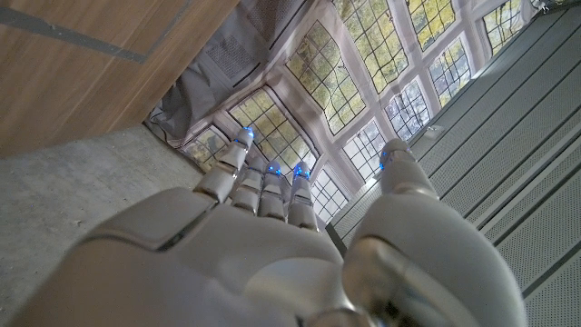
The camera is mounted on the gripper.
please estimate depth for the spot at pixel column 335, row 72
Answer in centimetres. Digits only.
69.7

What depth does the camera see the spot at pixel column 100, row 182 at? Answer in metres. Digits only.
0.433

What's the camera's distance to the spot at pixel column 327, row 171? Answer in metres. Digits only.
0.870

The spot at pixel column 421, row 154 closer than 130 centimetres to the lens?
No.

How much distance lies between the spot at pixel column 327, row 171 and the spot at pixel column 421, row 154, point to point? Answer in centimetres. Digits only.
134.5

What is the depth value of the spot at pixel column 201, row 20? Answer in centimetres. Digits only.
53.2

